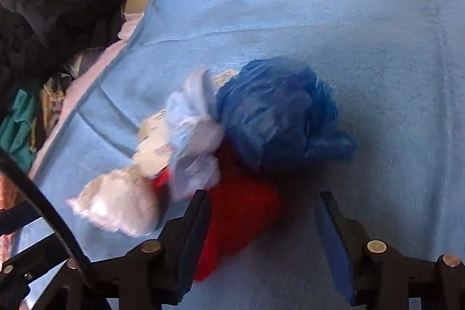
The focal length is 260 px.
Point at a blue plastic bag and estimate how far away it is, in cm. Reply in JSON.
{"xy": [276, 111], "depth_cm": 11.8}
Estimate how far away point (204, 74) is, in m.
0.145
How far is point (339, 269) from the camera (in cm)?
7.8
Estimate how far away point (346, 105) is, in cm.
18.9
